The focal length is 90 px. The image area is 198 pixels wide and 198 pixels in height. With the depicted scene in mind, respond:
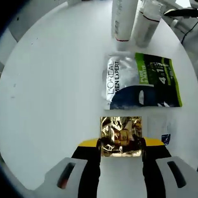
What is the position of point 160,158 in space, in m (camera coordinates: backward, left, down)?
(-0.047, -0.048, 0.051)

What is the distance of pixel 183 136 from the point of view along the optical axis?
10.0 centimetres

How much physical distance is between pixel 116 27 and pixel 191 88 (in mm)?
217

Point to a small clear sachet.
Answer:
(163, 131)

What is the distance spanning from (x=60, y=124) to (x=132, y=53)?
0.632ft

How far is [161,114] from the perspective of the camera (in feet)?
0.392

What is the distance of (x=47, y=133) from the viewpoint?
142 mm

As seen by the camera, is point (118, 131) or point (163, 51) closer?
point (118, 131)

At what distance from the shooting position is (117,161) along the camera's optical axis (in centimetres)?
11.4

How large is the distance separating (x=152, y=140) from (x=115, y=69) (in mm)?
128

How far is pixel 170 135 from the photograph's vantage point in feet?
0.353

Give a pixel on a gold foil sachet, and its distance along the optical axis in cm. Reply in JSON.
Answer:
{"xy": [121, 133], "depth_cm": 11.8}

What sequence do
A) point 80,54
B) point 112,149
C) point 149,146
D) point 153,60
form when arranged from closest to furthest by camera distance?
point 149,146
point 112,149
point 153,60
point 80,54

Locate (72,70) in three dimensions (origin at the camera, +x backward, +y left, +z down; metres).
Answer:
(-0.164, 0.055, -0.056)

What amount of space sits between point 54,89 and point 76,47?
0.362 feet

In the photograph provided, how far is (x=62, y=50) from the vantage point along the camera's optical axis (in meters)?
0.187

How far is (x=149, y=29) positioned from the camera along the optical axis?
10.3cm

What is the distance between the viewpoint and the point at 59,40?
0.668 ft

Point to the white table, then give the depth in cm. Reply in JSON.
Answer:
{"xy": [52, 83], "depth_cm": 16.5}

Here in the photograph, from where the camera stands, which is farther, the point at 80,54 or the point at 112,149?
the point at 80,54
